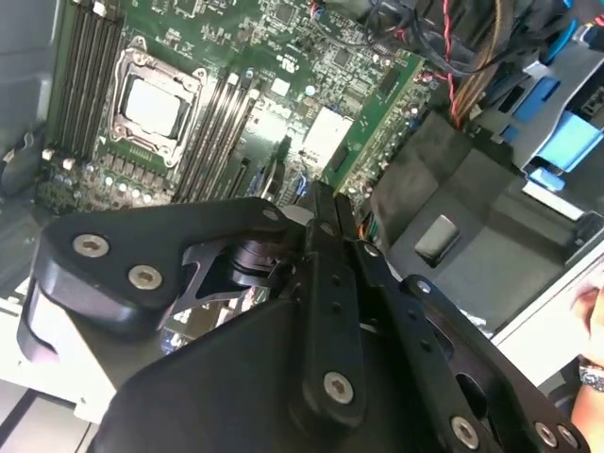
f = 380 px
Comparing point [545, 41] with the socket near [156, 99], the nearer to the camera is point [545, 41].
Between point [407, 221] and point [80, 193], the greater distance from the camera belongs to point [80, 193].
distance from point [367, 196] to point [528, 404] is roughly twenty-nine centimetres
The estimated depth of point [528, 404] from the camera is nine centimetres.
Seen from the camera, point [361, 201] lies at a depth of thirty-eight centimetres.
